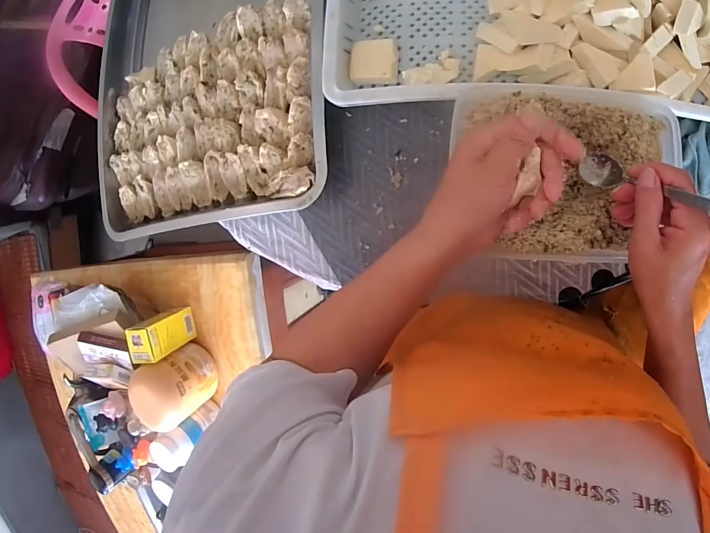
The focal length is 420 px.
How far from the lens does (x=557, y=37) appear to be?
31.3 centimetres

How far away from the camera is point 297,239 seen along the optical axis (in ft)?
1.513

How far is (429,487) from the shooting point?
6.53 inches

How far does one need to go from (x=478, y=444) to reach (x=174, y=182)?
43.1cm

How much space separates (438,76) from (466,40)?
0.181ft

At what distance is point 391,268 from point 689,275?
22.9 centimetres

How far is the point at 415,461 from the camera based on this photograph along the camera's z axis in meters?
0.178

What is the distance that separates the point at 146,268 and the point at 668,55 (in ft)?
2.753

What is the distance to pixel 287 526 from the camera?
147mm

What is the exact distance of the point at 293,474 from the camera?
17.1 centimetres

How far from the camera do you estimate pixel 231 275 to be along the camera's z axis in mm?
658

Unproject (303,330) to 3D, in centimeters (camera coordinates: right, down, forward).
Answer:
(-4.5, 5.4, 35.2)

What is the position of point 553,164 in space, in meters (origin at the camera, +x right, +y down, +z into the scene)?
(0.133, -0.074, 0.257)

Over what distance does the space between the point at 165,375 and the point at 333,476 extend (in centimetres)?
49.8

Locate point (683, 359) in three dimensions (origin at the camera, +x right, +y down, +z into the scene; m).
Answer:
(0.268, 0.075, 0.257)

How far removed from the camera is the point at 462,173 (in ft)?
0.866

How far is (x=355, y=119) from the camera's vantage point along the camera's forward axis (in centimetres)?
41.7
